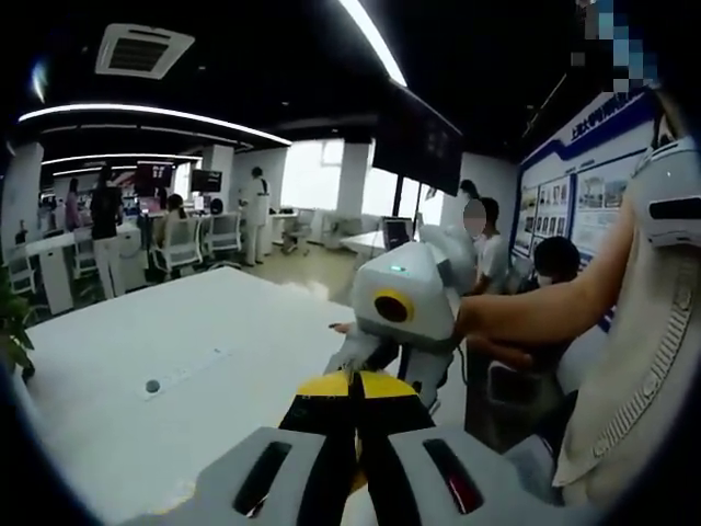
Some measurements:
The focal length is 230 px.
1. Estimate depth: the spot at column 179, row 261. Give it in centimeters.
203.0 cm
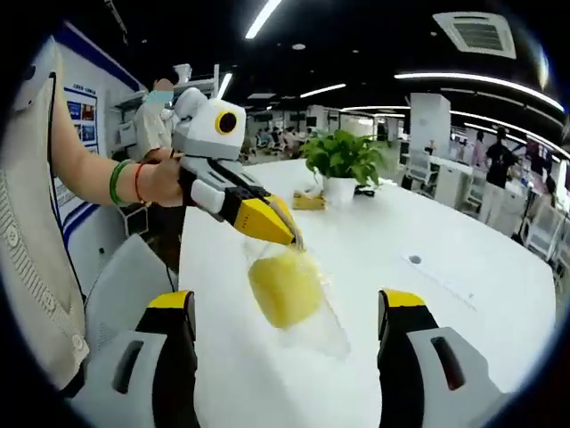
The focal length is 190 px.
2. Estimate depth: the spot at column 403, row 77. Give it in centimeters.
265.3 cm
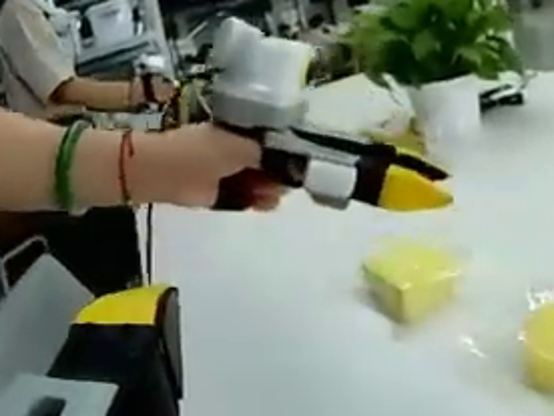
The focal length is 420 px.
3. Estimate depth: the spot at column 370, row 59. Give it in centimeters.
81.4 cm
